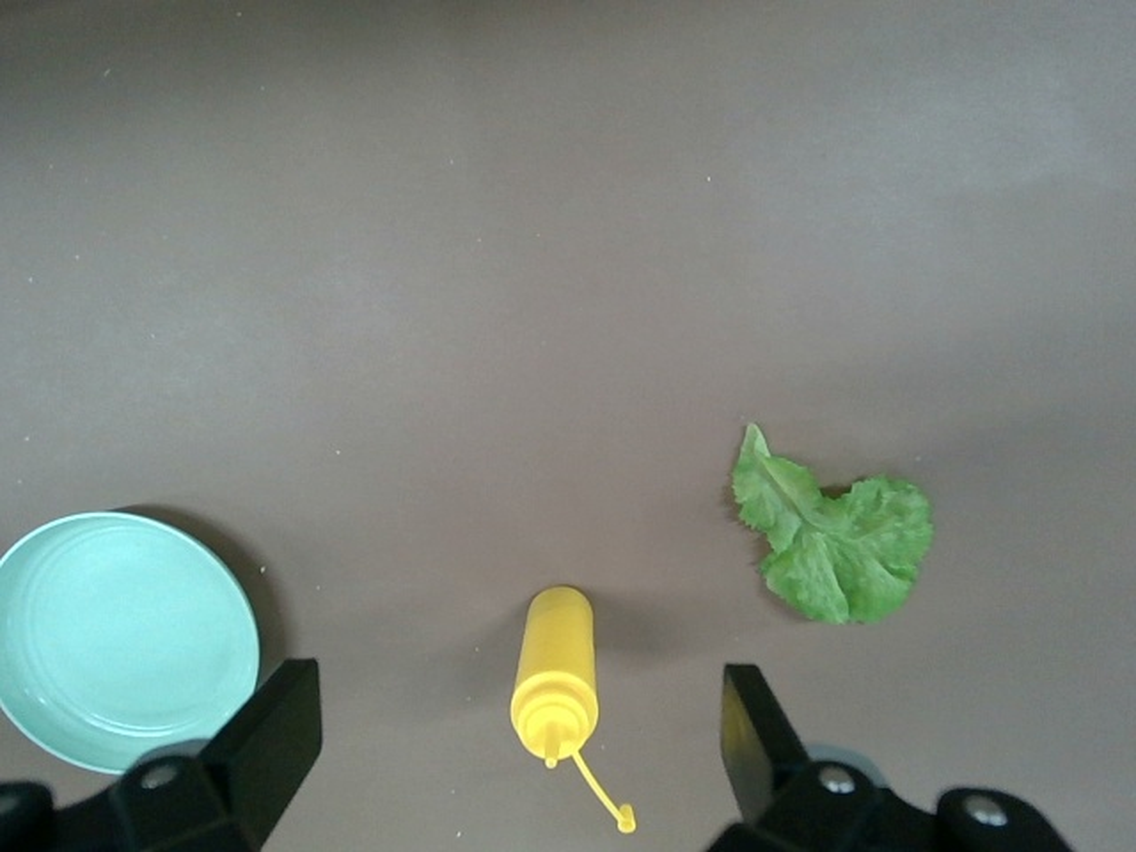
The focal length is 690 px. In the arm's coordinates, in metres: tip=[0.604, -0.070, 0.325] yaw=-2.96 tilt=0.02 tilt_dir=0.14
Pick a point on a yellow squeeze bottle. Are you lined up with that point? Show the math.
Yellow squeeze bottle: at (554, 709)
Spot straight below the gripper: (560, 459)
Gap right in the image ≈ -0.002 m
Gap up in the image ≈ -0.109 m
Image right, in the arm's axes = (cos(yaw), sin(yaw)) = (cos(-2.96), sin(-2.96)) = (-0.984, -0.181)
Image up, in the arm's axes = (-sin(yaw), cos(yaw)) = (0.181, -0.984)
Move = gap right × image right + gap up × image up = -0.002 × (-0.984, -0.181) + (-0.109) × (0.181, -0.984) = (-0.018, 0.108) m
Goal = tip + move = (0.604, -0.070) + (-0.018, 0.108) = (0.586, 0.038) m
Length of the move = √((-0.018)² + 0.108²) = 0.109 m
Lined up (within 0.02 m)? 0.109 ≥ 0.02, so no
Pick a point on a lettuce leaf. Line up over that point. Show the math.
Lettuce leaf: at (842, 563)
Spot straight below the gripper: (560, 459)
Gap right in the image ≈ 0.200 m
Gap up in the image ≈ -0.076 m
Image right, in the arm's axes = (cos(yaw), sin(yaw)) = (cos(-2.96), sin(-2.96)) = (-0.984, -0.181)
Image up, in the arm's axes = (-sin(yaw), cos(yaw)) = (0.181, -0.984)
Move = gap right × image right + gap up × image up = 0.200 × (-0.984, -0.181) + (-0.076) × (0.181, -0.984) = (-0.211, 0.039) m
Goal = tip + move = (0.604, -0.070) + (-0.211, 0.039) = (0.393, -0.031) m
Length of the move = √((-0.211)² + 0.039²) = 0.215 m
Lined up before moving (within 0.02 m)? 0.215 ≥ 0.02, so no
